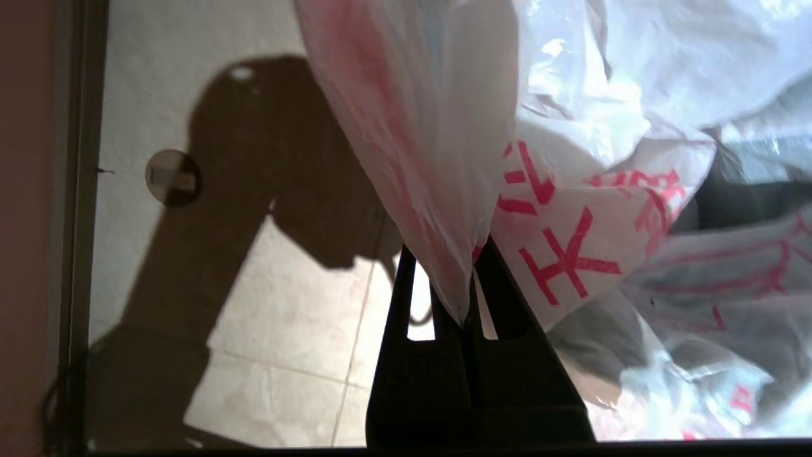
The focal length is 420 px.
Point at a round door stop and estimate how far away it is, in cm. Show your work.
Position in the image: (173, 172)
Edges: (173, 150), (173, 206)
Size in pixels = 206 - 150 = 56 px
True size ≈ 6.0 cm
Distance from the camera = focal length * true size / size in pixels = 420 * 6.0 / 56 = 45.0 cm
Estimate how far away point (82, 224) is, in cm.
45.6
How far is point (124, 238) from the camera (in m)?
0.462
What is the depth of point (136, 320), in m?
0.478
